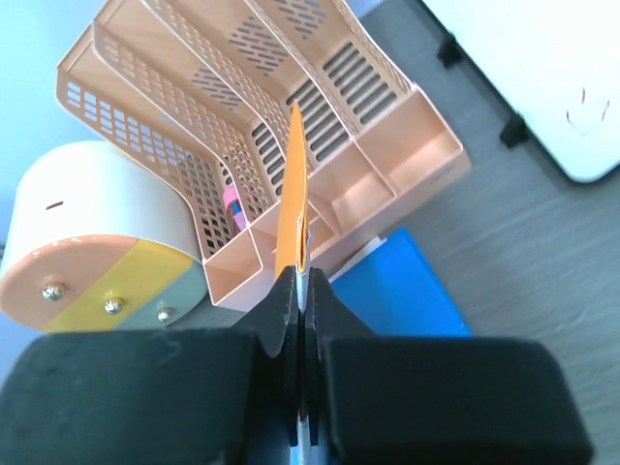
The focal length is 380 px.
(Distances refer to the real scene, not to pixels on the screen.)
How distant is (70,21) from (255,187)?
0.335 meters

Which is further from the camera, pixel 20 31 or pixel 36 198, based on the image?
pixel 20 31

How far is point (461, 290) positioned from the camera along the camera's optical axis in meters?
0.379

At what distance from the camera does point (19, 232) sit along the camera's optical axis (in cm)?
41.5

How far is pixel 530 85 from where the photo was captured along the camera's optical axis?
0.362 m

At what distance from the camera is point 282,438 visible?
73 mm

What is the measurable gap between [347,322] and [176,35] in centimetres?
42.7

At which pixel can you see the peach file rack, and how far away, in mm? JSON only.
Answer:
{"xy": [242, 116], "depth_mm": 622}

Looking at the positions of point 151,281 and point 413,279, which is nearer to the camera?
point 413,279

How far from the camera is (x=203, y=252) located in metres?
0.488

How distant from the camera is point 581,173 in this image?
0.322 meters

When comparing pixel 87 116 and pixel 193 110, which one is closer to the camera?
pixel 87 116

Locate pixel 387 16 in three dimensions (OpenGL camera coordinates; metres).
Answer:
(0.112, 0.320, -0.560)

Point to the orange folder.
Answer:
(294, 184)

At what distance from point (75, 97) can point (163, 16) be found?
16.4 centimetres

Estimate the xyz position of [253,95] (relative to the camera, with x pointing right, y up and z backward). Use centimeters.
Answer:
(-8.1, 19.0, -52.5)

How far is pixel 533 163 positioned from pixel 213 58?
393mm

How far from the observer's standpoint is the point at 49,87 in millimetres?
581

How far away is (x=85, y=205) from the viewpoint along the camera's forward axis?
16.62 inches
